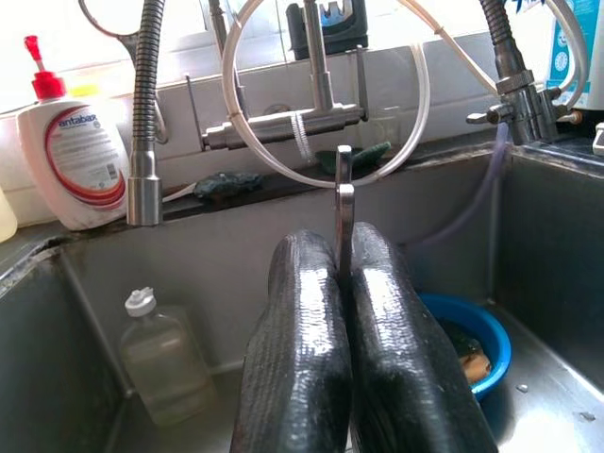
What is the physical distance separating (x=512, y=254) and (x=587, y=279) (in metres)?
0.098

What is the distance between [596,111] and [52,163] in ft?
1.801

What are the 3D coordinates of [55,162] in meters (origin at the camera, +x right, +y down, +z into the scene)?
(-0.248, -0.063, 0.370)

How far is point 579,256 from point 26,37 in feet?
1.818

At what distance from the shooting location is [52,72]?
366 millimetres

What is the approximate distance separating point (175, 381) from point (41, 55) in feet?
1.163

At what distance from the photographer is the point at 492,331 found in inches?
15.95

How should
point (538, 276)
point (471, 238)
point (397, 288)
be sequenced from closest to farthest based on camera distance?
point (397, 288), point (538, 276), point (471, 238)

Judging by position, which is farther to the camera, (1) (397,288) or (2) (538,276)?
(2) (538,276)

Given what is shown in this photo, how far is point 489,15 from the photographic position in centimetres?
26.6

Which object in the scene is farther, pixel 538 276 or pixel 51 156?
pixel 538 276

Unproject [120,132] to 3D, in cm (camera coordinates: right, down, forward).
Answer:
(-20.9, -10.6, 42.2)

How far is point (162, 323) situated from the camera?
0.389 m

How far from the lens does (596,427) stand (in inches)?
13.22

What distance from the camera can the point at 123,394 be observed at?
442 millimetres

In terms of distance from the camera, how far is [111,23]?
39.1 cm

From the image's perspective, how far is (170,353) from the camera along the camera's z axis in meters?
0.389
